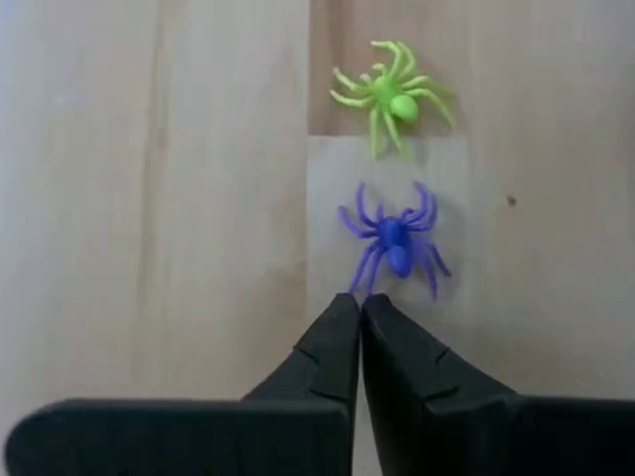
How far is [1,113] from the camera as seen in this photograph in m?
0.120

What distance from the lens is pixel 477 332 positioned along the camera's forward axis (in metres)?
0.110

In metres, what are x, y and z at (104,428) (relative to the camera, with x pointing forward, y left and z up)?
(0.034, 0.017, -0.015)

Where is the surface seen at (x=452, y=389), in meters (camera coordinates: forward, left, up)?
(0.062, -0.020, -0.022)

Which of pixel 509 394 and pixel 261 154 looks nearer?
pixel 509 394

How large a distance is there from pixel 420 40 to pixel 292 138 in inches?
1.81

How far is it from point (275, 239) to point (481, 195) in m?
0.056

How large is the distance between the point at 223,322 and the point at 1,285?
60mm

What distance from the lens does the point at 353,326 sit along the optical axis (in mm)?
85

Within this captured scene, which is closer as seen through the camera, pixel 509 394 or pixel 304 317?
pixel 509 394

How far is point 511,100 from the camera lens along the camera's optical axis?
0.118 m

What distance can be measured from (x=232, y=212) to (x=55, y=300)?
52 mm

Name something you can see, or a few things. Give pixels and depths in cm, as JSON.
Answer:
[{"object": "yellow-green spider", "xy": [390, 97], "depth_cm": 11.7}, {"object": "purple spider", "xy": [395, 245], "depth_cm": 11.0}]

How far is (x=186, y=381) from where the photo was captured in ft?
0.359

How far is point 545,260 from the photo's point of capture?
0.112 meters

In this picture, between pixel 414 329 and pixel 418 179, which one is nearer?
pixel 414 329

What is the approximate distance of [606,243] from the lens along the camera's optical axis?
0.367 ft

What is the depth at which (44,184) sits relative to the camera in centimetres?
11.7
